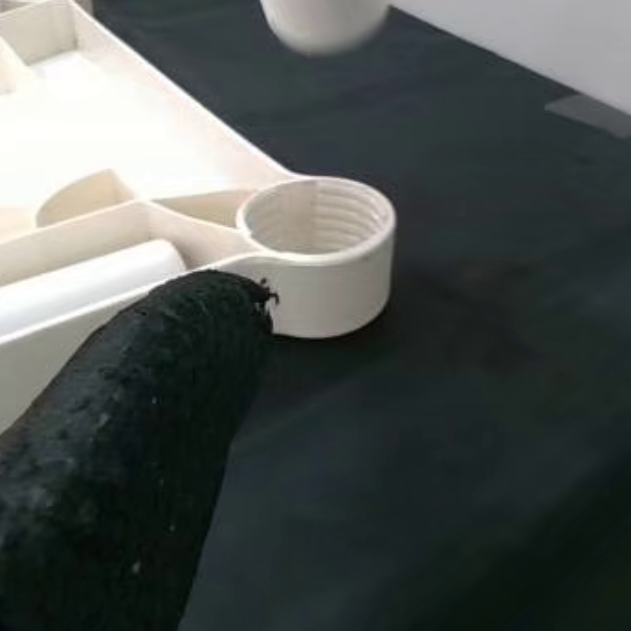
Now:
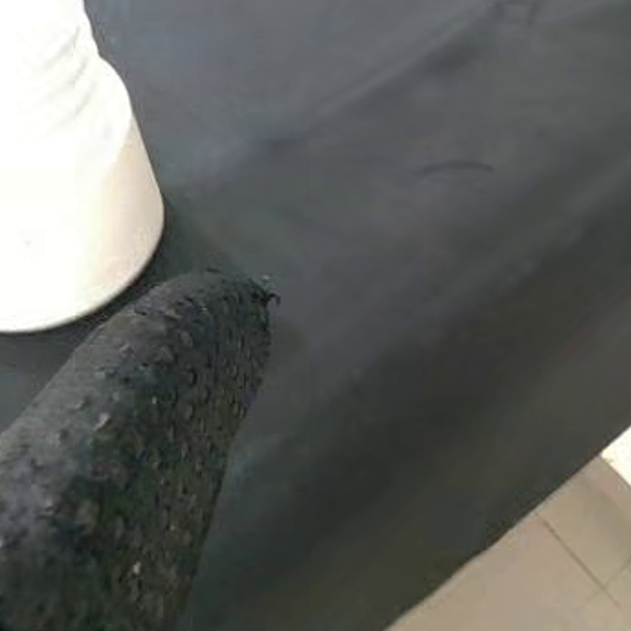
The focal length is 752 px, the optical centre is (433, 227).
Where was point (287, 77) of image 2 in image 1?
hidden
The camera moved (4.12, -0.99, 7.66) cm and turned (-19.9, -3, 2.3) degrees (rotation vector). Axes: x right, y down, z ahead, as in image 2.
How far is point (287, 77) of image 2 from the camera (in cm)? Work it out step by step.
In image 1: hidden, so can't triangulate
Depth by eye: about 27.8 cm
